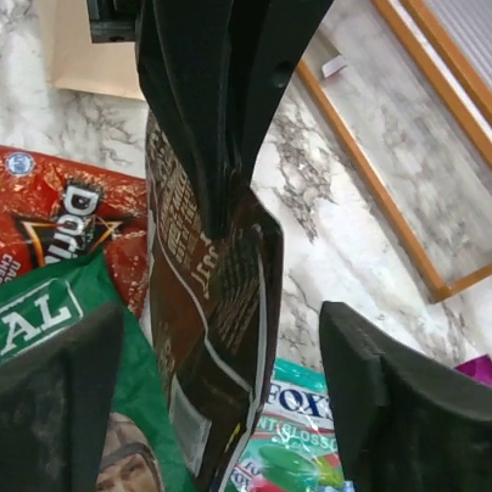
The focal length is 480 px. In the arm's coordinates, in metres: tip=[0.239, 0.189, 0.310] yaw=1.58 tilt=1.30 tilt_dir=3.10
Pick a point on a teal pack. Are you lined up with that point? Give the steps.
Teal pack: pixel (288, 479)
Going straight down, the gripper lands at: (195, 355)
Gap right in the image ≈ 0.095 m
Gap up in the image ≈ -0.057 m
Image right, in the arm's axes = (cos(yaw), sin(yaw)) = (cos(1.58), sin(1.58)) = (-0.009, 1.000)
Image up, in the arm's axes = (-sin(yaw), cos(yaw)) = (-1.000, -0.009)
Move = gap right × image right + gap up × image up = 0.095 × (-0.009, 1.000) + (-0.057) × (-1.000, -0.009) = (0.056, 0.096) m
Target = tip + move = (0.239, 0.189) + (0.056, 0.096) = (0.295, 0.285) m
Distance to move = √(0.056² + 0.096²) = 0.111 m
Lined up (within 0.02 m)? 0.111 ≥ 0.02, so no
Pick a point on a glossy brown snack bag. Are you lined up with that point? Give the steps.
Glossy brown snack bag: pixel (214, 296)
Going straight down, the gripper lands at: (195, 355)
Gap right in the image ≈ 0.005 m
Gap up in the image ≈ 0.022 m
Image right, in the arm's axes = (cos(yaw), sin(yaw)) = (cos(1.58), sin(1.58)) = (-0.009, 1.000)
Image up, in the arm's axes = (-sin(yaw), cos(yaw)) = (-1.000, -0.009)
Move = gap right × image right + gap up × image up = 0.005 × (-0.009, 1.000) + 0.022 × (-1.000, -0.009) = (-0.022, 0.005) m
Target = tip + move = (0.239, 0.189) + (-0.022, 0.005) = (0.217, 0.194) m
Distance to move = √((-0.022)² + 0.005²) = 0.023 m
Lined up (within 0.02 m)? 0.023 ≥ 0.02, so no
